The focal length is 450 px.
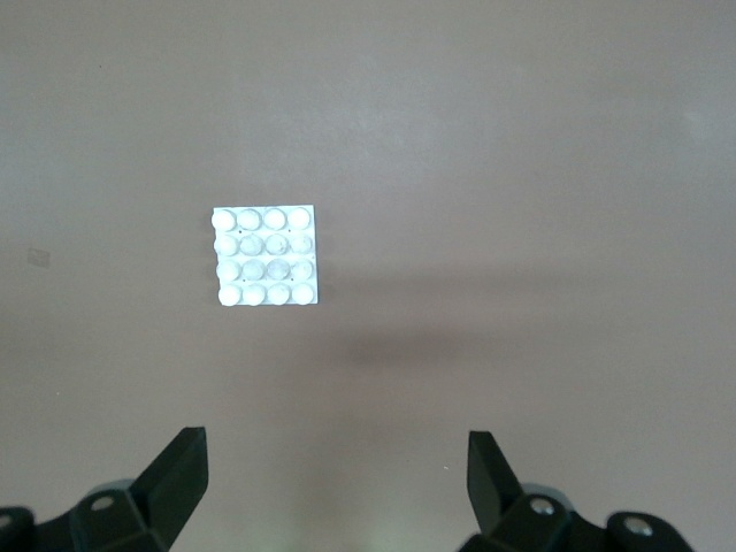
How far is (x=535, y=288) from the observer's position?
0.58m

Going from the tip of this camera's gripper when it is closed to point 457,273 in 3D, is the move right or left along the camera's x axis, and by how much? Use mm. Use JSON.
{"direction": "right", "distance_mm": 122}

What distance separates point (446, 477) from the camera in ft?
2.04

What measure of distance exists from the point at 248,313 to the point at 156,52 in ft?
1.13

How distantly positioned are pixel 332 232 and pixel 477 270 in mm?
193

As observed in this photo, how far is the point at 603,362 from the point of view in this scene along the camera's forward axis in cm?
58.9

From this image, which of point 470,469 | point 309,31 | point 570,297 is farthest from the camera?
point 570,297

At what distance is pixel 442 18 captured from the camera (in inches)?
20.66

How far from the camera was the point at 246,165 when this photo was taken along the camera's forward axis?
56.3cm

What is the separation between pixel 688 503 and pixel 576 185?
0.47 metres

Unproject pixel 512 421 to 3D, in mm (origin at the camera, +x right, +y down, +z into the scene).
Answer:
(193, 197, 606)

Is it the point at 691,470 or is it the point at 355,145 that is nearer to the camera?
the point at 355,145

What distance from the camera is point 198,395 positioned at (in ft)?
2.02

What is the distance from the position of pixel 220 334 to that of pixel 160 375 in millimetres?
106

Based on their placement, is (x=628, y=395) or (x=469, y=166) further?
(x=628, y=395)

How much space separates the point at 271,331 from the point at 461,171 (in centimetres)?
32.3

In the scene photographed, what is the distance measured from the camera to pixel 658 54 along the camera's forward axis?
0.52m

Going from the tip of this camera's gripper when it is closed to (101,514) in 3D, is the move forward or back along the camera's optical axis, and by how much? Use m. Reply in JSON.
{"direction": "back", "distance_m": 0.063}

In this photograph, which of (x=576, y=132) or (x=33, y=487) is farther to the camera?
(x=33, y=487)

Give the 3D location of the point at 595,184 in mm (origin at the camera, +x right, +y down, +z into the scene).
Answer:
(279, -116, 552)

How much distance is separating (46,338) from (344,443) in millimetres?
436

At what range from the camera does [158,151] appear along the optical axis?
1.845 ft

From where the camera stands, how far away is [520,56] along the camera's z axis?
529mm

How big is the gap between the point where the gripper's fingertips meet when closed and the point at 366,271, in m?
0.42

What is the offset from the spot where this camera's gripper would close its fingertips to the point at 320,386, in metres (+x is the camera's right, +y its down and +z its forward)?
(-0.058, 0.089, 0.443)

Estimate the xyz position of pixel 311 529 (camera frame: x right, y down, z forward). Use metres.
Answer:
(-0.087, 0.367, 0.644)

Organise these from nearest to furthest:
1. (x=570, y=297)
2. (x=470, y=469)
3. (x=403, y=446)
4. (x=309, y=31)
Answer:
(x=470, y=469), (x=309, y=31), (x=570, y=297), (x=403, y=446)
